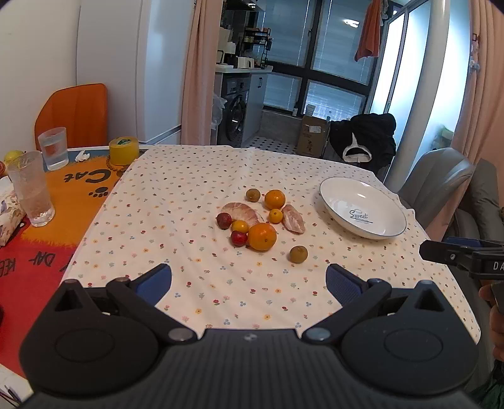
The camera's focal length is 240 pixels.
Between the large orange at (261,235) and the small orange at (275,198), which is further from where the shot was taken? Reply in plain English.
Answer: Of the small orange at (275,198) and the large orange at (261,235), the one sitting further away is the small orange.
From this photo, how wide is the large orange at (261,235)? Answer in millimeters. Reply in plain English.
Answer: The large orange at (261,235) measures 43 mm across.
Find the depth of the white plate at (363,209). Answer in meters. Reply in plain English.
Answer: The camera sees the white plate at (363,209) at a depth of 0.495 m.
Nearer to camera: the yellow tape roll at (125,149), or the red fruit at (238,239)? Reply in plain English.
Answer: Between the yellow tape roll at (125,149) and the red fruit at (238,239), the lens is nearest to the red fruit.
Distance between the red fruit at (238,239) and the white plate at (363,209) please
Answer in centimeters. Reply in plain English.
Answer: Going straight from the red fruit at (238,239) to the white plate at (363,209) covers 31.5 cm.
